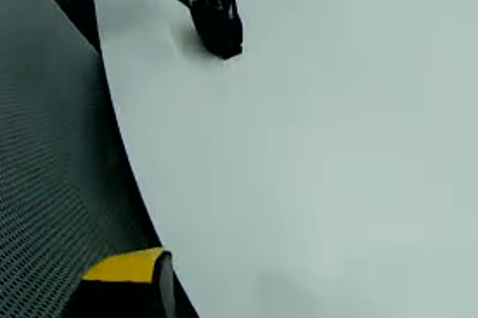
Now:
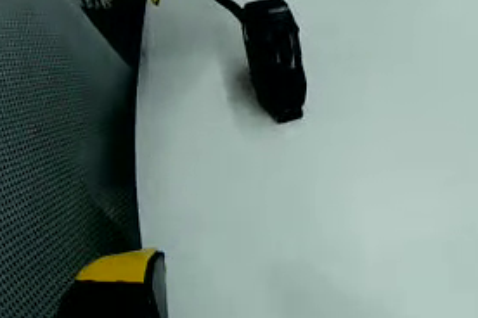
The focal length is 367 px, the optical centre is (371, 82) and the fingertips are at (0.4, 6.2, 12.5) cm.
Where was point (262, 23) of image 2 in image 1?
out of view
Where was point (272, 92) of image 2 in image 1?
[215, 35]
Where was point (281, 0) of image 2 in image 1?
out of view
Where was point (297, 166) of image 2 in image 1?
[246, 105]
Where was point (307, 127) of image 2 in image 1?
[250, 73]
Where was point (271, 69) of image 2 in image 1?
[212, 17]
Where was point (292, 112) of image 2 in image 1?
[234, 48]
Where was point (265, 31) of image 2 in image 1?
out of view
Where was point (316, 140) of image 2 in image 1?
[260, 87]
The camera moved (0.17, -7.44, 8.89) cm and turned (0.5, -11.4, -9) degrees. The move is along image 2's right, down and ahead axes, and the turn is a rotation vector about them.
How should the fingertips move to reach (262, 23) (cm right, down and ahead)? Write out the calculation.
Same point in image 1: out of view, so can't triangulate
Depth ~ 28.8 cm
Right of the camera ~ -8.9 cm
Down from the camera ~ -4.8 cm
Offset = (right, down, depth) - fingertips = (-8.9, -4.8, 28.8) - (0.4, 6.2, 12.5) = (-9.3, -11.0, 16.3) cm
If I closed now, would that point be between the fingertips? no
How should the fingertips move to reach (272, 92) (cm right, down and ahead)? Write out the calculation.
Same point in image 1: (215, 35)
Lens distortion: too large to triangulate
Depth ~ 29.5 cm
Right of the camera ~ -8.2 cm
Down from the camera ~ 0.9 cm
Offset = (right, down, depth) - fingertips = (-8.2, 0.9, 29.5) - (0.4, 6.2, 12.5) = (-8.6, -5.3, 17.0) cm
If I closed now, would that point be between the fingertips? no
